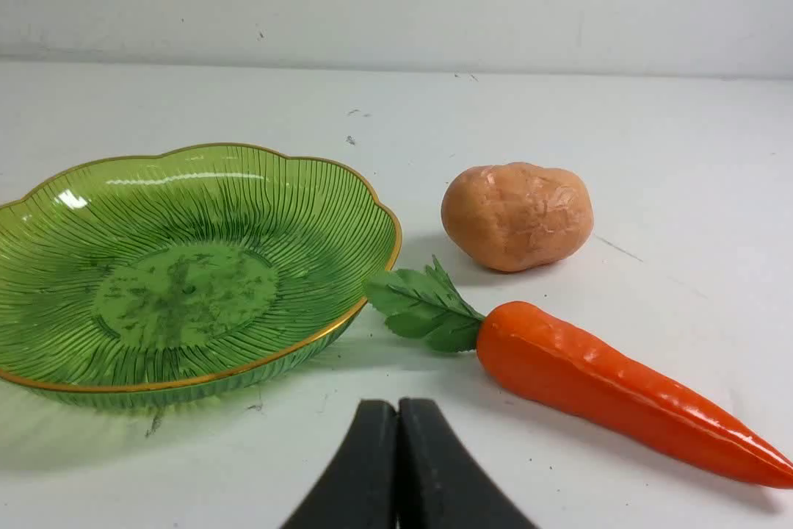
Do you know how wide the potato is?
9.1cm
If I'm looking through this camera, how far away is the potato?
39.6cm
